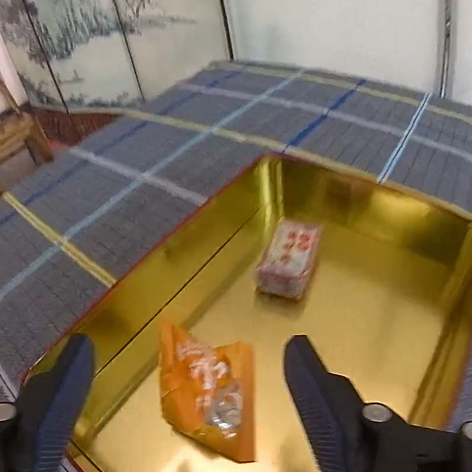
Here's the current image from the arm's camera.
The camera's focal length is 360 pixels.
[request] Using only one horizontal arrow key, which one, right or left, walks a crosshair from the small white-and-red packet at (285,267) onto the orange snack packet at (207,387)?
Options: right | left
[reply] left
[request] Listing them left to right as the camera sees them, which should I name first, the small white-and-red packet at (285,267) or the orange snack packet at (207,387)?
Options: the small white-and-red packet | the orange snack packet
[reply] the orange snack packet
